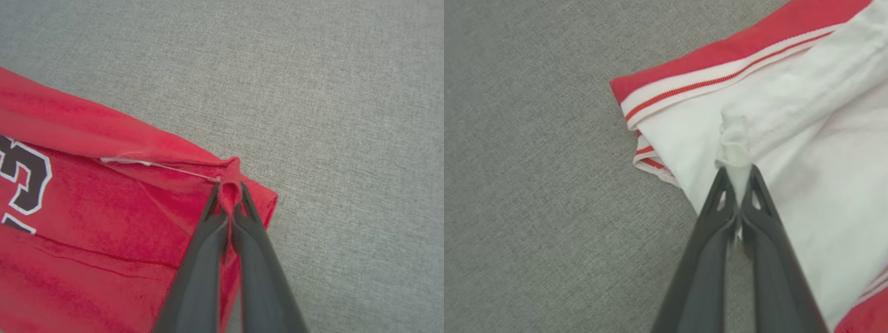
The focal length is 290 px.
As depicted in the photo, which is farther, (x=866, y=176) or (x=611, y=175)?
(x=611, y=175)

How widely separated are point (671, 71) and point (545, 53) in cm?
9.7

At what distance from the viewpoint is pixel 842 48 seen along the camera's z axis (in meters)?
0.131

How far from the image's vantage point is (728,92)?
0.158 metres

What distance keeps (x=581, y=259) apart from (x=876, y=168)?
17.2 centimetres

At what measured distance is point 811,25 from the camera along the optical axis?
16.0cm

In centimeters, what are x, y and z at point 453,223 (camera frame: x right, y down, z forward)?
(-13.0, 3.5, 20.6)

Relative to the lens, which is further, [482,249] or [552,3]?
[552,3]

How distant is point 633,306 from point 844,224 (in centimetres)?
12.1

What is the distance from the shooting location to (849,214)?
5.09 inches

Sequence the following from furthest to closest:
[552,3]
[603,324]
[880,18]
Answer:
1. [552,3]
2. [603,324]
3. [880,18]

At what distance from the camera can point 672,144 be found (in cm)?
15.7

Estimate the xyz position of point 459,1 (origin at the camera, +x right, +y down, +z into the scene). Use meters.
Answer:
(-0.166, -0.133, 0.256)

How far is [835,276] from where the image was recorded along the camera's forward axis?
0.126 m

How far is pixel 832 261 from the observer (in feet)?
0.414

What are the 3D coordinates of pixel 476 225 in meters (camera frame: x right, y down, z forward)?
(-0.114, 0.036, 0.201)

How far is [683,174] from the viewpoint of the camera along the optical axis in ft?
0.494

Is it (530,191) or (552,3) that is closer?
(530,191)

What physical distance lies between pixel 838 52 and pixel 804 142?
0.051 m

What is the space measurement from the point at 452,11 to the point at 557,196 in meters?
0.189

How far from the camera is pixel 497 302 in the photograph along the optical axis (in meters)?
0.189

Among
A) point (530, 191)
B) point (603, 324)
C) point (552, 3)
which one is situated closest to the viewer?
point (603, 324)

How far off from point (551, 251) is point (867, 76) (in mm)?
200
